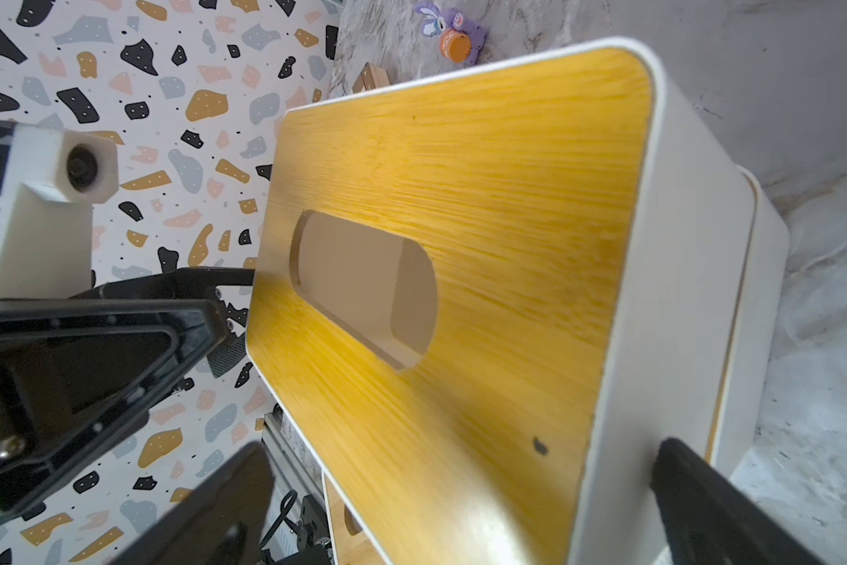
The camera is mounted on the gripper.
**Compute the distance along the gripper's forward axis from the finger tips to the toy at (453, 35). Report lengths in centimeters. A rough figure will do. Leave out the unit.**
34

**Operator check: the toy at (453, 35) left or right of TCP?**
left

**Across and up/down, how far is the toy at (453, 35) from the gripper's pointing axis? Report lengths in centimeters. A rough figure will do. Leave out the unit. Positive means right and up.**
(-1, 8)

